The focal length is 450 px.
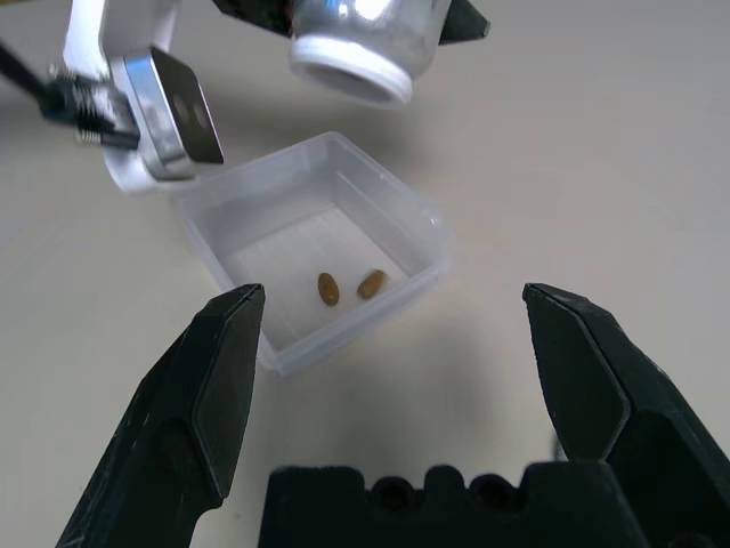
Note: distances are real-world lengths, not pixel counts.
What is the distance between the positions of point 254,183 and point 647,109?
304 millimetres

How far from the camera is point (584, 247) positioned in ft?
0.818

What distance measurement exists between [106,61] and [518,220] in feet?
0.719

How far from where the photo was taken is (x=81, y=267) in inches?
10.48

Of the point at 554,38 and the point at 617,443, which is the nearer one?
the point at 617,443

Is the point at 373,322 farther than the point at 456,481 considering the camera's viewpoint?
Yes

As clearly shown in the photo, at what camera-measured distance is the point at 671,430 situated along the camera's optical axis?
0.234 ft

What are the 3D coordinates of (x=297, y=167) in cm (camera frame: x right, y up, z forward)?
(-3.7, 6.4, 27.1)

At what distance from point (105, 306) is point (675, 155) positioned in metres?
0.370

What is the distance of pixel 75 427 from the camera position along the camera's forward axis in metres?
0.195

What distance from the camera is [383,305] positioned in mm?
222

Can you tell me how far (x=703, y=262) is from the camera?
0.773ft

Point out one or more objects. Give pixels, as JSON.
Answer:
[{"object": "clear square box", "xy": [384, 185]}]

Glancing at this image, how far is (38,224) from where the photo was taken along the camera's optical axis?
0.299m

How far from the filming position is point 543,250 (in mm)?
250

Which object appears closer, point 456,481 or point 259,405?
point 456,481

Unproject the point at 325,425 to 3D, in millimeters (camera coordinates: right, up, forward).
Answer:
(-14, -65, 190)

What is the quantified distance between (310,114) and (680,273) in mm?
285
